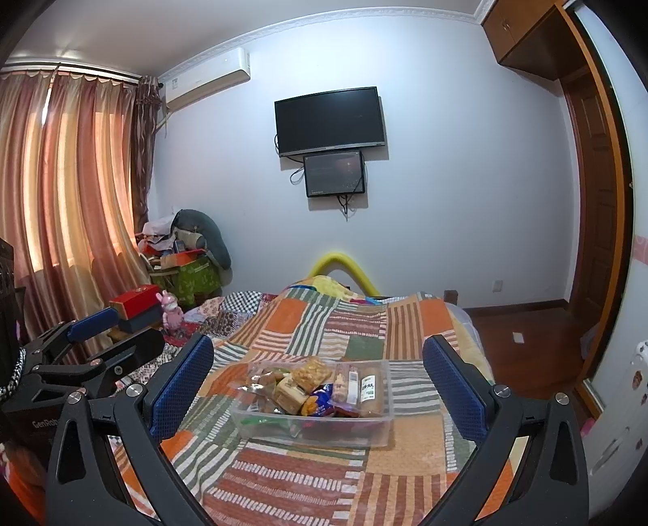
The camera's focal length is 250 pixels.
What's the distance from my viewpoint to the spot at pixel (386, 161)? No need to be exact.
Roughly 154 centimetres from the viewpoint.
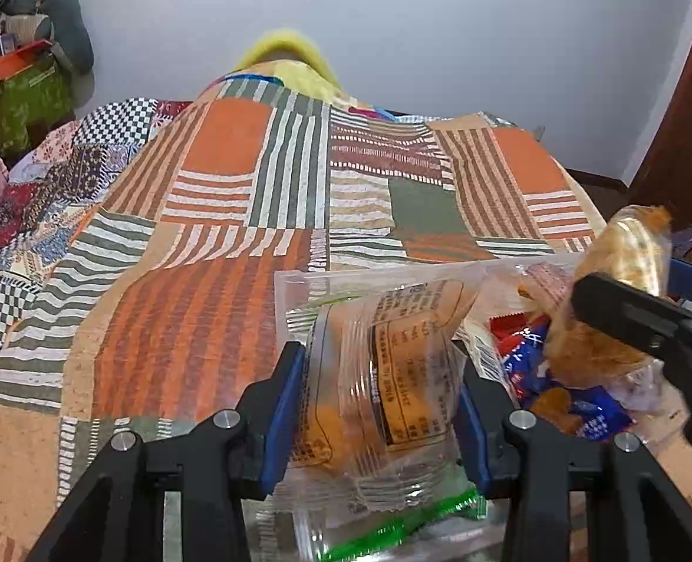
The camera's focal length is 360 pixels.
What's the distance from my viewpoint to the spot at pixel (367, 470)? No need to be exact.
Roughly 9 centimetres from the viewpoint.
